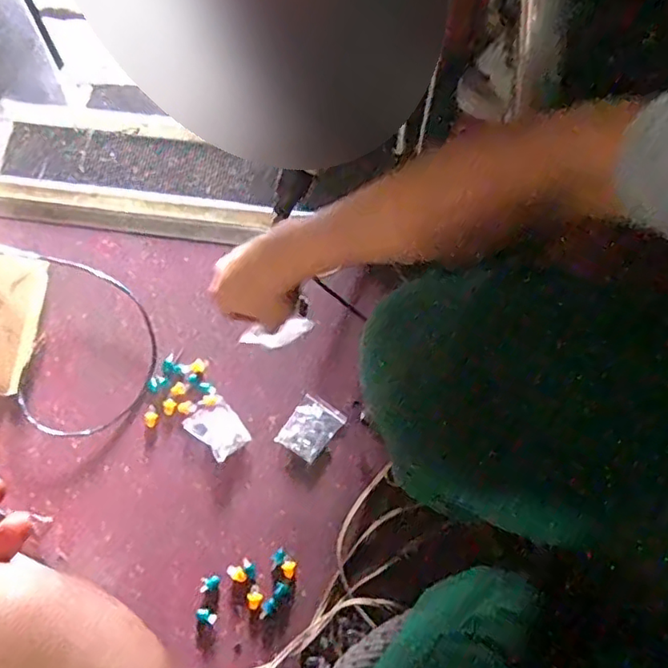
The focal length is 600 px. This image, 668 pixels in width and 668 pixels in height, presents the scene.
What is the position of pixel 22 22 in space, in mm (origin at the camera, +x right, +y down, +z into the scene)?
(-679, -679, 1307)

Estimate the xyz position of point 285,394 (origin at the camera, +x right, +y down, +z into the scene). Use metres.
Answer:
(-0.061, 0.076, 0.753)

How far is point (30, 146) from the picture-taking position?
3.993ft

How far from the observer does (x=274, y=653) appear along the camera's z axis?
0.687m

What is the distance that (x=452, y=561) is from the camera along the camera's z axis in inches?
27.39

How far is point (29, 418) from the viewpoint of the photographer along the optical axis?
77.2cm

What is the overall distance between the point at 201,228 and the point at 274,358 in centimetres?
23.1

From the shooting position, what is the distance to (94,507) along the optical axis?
2.432 feet

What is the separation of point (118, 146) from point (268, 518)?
2.764ft

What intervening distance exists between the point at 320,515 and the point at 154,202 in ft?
1.613

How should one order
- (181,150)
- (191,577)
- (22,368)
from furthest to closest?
(181,150), (22,368), (191,577)

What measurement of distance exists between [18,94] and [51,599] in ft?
4.693

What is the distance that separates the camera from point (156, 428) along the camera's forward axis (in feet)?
2.512

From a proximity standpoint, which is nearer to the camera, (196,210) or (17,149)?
(196,210)

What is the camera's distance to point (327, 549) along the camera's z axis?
28.26 inches

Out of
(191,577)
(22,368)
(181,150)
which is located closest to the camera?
(191,577)

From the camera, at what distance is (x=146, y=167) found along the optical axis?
3.866 feet

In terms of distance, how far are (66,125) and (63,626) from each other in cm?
127.3

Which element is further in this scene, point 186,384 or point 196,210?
point 196,210

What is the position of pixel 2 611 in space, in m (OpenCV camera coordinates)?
(-0.085, 0.071, 0.154)

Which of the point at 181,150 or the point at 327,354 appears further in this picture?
the point at 181,150

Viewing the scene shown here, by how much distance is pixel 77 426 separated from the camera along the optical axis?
0.768m

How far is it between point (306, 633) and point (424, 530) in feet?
0.594
